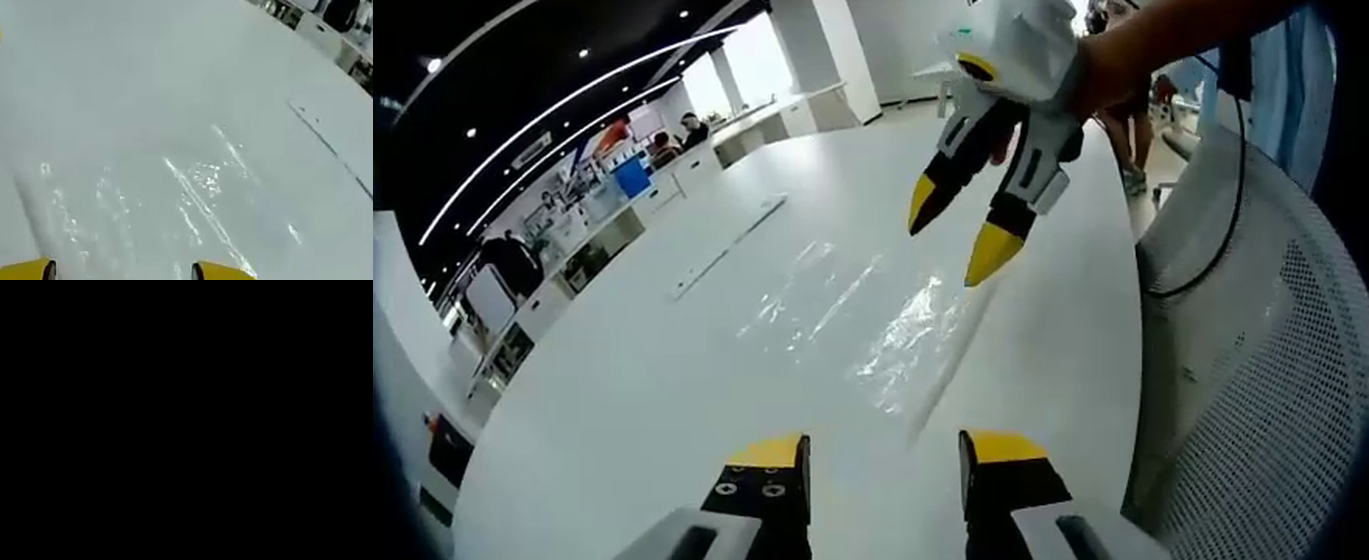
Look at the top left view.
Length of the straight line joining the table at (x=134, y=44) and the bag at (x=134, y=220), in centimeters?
29.6 centimeters
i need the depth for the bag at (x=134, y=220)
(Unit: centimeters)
20.9 centimeters
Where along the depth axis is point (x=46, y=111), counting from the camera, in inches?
9.8 inches
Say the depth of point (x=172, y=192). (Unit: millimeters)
243 millimeters
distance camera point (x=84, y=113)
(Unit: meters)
0.267 meters
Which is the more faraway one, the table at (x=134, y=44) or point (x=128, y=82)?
the table at (x=134, y=44)
